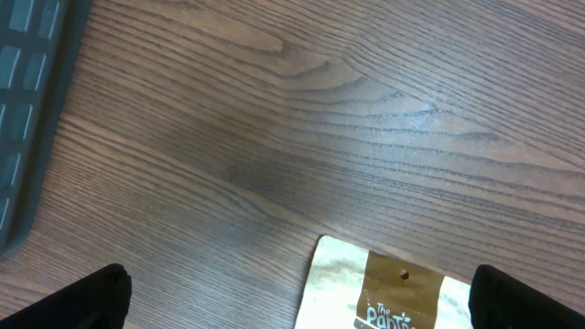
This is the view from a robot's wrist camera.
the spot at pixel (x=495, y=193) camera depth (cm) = 26
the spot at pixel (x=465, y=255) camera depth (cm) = 27
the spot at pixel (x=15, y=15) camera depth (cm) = 19
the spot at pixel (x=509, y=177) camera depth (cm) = 26
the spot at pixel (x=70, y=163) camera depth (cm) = 28
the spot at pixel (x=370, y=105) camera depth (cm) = 26
